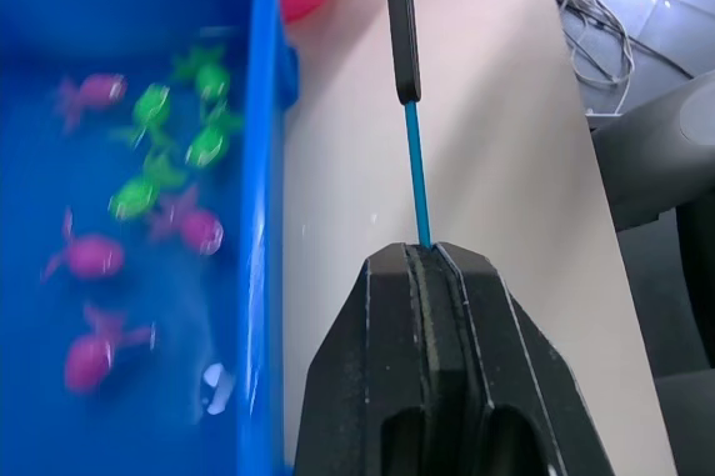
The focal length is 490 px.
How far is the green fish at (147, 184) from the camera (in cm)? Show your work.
True span ≈ 3.7 cm
Edges: (114, 216), (170, 163)
Span in pixels = √((170 - 114)² + (216 - 163)²) = 77 px
Depth = focal length × true span / span in pixels = 490 × 3.7 / 77 = 23.5 cm
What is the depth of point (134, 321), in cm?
21.7
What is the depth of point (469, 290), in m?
0.070
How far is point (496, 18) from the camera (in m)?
0.341
